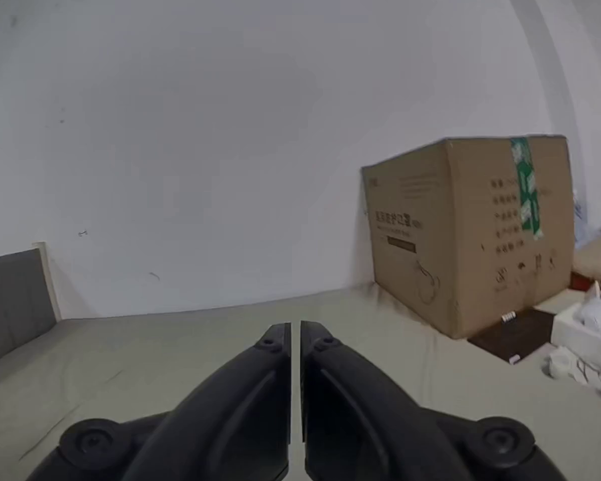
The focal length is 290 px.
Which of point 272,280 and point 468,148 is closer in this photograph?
point 468,148

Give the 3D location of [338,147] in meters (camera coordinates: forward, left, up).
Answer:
(1.142, -0.161, 0.388)

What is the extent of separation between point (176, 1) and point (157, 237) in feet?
3.725

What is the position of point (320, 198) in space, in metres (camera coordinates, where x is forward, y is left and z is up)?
(1.159, -0.084, 0.170)

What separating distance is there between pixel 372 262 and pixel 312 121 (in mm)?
650

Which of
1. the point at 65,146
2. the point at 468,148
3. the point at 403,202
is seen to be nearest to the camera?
the point at 468,148

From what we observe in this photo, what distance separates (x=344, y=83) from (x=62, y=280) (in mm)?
1594

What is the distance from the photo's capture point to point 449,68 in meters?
1.160

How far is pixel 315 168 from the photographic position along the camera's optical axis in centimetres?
114.1

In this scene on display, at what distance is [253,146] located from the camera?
1094 mm

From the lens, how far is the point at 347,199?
1174 mm

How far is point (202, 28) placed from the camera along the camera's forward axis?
0.990 m

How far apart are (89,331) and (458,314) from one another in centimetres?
126.7

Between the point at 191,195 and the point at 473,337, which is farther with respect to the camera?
the point at 191,195

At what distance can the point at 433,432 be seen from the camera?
5.1 cm

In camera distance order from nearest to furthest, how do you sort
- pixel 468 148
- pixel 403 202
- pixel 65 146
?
pixel 468 148 < pixel 403 202 < pixel 65 146

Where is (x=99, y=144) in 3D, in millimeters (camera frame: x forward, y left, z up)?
(994, 883, 398)

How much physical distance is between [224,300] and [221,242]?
0.814ft

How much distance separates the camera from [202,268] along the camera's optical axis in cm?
112.5

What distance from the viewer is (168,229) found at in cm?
108.8

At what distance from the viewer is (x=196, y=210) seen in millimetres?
1094

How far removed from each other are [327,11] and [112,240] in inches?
56.78

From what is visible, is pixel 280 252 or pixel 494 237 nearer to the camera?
pixel 494 237
